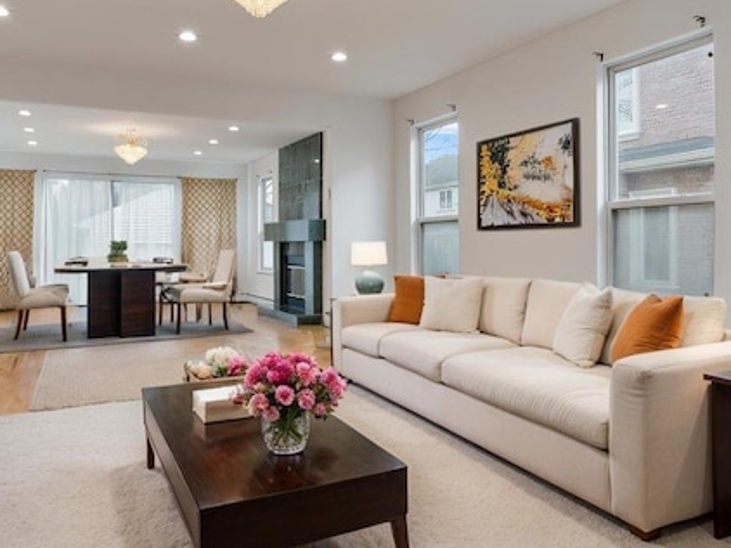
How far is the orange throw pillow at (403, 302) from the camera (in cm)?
447.7
